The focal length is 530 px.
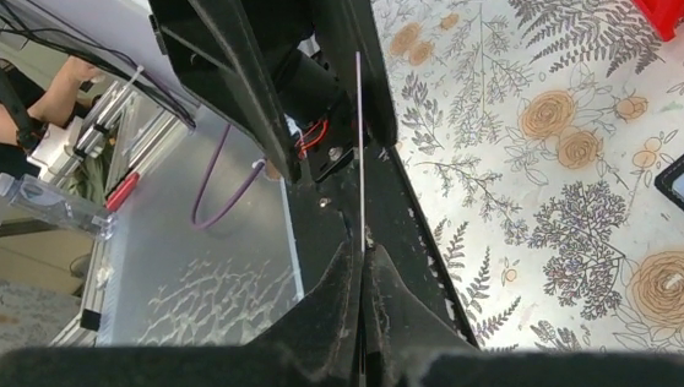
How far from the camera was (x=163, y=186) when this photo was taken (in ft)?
2.727

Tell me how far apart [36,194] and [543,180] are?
815 mm

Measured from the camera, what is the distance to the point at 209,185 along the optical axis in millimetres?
708

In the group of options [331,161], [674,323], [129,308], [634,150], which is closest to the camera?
[674,323]

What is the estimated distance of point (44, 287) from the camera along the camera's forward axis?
2282mm

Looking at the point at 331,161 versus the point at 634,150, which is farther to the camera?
the point at 331,161

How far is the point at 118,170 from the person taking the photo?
1.057 meters

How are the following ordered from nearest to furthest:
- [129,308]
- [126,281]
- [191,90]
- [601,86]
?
[191,90] < [601,86] < [129,308] < [126,281]

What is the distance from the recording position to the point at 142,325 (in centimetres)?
65.8

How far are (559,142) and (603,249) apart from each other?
0.084 meters

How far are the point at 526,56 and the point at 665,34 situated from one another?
119 millimetres

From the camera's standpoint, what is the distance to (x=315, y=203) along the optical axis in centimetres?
50.4

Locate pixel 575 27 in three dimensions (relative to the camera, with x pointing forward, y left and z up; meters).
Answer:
(0.374, -0.170, 0.121)

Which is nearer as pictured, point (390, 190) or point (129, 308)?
point (390, 190)

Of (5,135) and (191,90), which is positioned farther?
(5,135)

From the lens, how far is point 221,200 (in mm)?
658

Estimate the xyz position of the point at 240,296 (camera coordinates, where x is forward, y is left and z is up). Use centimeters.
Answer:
(52.8, 9.8, -10.1)

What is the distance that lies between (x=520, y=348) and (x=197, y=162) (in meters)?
0.583

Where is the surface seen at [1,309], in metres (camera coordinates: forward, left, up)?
(2.081, 1.296, -0.442)

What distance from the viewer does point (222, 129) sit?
761 mm

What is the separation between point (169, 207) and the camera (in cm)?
77.5

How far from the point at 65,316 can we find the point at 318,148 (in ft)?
6.869

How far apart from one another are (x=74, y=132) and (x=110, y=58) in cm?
66.8
